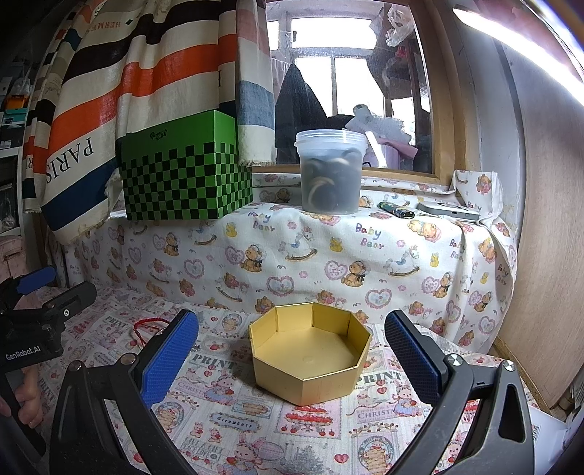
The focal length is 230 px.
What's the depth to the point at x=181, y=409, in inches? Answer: 5.7 in.
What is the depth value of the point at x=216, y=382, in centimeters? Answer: 18.5 cm.
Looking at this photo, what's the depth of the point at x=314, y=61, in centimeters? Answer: 42.1 cm.
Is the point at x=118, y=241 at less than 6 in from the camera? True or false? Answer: False.
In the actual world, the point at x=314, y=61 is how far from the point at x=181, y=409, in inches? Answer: 27.2 in.
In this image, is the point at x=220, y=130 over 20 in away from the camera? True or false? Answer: False.
